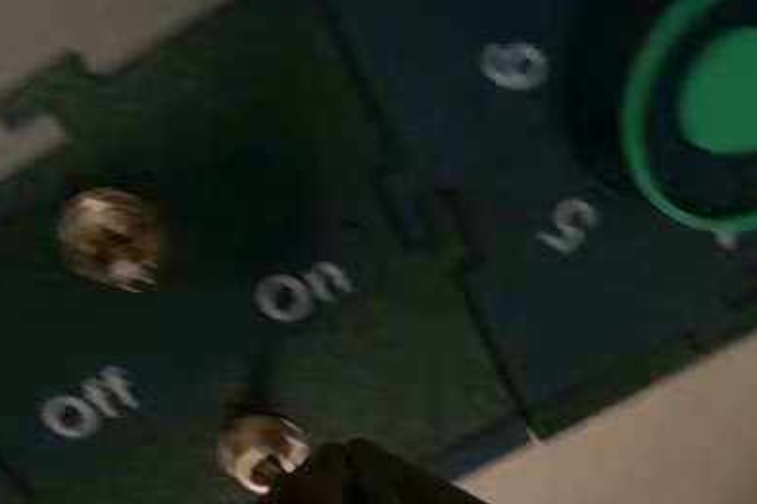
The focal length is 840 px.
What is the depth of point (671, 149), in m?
0.13
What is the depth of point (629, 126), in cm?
12.3
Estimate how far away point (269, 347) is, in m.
0.16
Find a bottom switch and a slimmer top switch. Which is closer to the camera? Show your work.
Bottom switch: at (264, 453), depth ≈ 16.5 cm
Slimmer top switch: at (114, 237), depth ≈ 14.2 cm
Depths: 14.2 < 16.5
Closer: slimmer top switch
